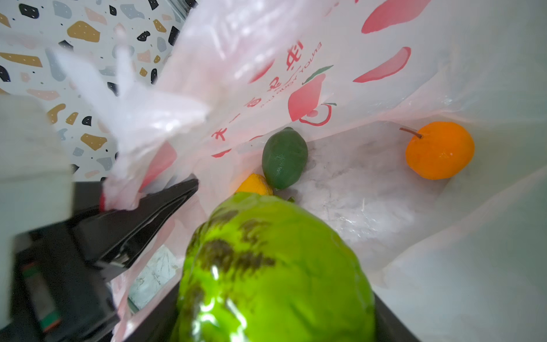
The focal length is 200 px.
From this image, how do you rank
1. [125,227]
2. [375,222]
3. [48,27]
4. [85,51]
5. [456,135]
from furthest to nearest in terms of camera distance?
[85,51] > [48,27] > [375,222] > [456,135] > [125,227]

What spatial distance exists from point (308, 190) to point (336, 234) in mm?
227

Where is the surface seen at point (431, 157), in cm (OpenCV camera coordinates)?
(16.4, -1.3, 20.5)

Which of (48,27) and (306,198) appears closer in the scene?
(306,198)

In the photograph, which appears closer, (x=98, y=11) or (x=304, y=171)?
(x=304, y=171)

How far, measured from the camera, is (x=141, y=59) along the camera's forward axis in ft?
1.930

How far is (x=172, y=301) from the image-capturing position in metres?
0.064

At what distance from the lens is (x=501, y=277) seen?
0.643 feet

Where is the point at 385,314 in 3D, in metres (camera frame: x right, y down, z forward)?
(0.036, 0.043, 0.062)

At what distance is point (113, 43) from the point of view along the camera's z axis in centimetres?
52.5

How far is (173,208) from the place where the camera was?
16.0cm

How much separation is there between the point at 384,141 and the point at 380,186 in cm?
5.9

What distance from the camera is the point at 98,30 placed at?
0.494m

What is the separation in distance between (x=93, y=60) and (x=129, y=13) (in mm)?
161

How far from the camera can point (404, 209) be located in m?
0.243

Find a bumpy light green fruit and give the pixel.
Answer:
(274, 269)

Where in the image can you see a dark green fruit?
(284, 157)

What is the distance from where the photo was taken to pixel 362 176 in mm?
272

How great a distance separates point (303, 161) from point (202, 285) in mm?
242
